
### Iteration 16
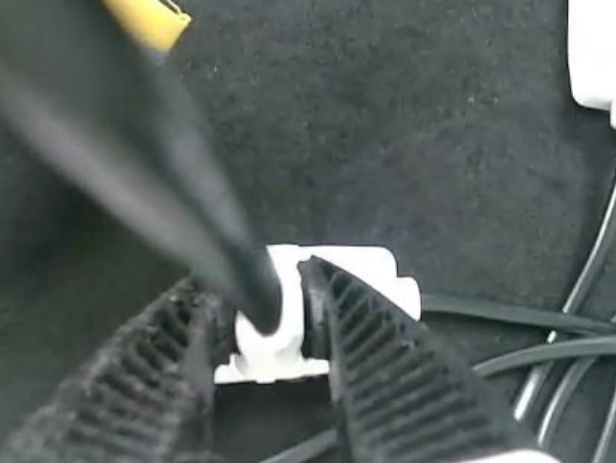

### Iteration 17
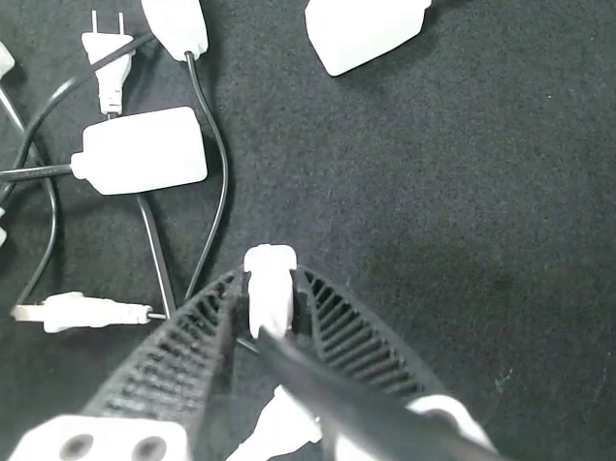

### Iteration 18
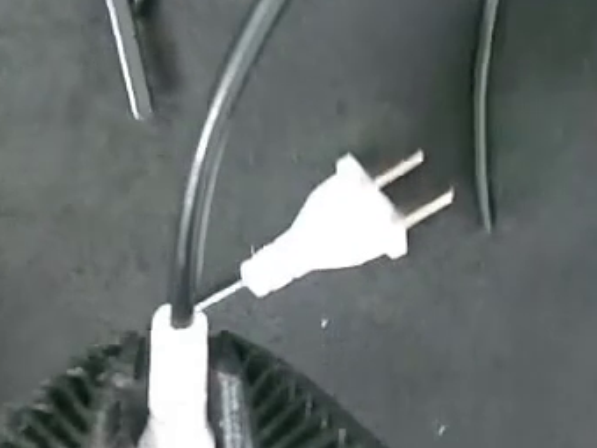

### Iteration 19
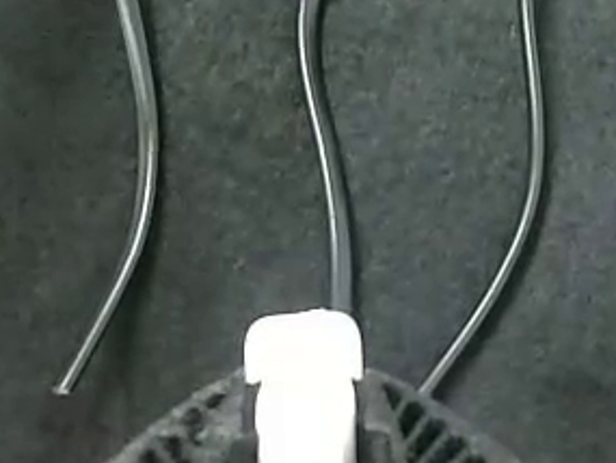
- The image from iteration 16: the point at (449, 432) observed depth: 3.5 inches.
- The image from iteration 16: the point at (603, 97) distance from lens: 7.7 inches.
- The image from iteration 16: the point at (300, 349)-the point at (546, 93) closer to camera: The point at (300, 349).
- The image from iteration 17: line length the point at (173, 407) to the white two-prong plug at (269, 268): 2.1 inches.
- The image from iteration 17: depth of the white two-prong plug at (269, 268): 5.1 inches.
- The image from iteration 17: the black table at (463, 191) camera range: 7.4 inches.
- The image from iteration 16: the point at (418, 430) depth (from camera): 3.5 inches.
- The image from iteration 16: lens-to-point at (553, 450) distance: 7.5 inches.
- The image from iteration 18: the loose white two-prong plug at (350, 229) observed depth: 7.3 inches.
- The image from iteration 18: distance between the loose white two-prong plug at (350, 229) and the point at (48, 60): 3.0 inches.
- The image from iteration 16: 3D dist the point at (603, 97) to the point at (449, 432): 5.6 inches.
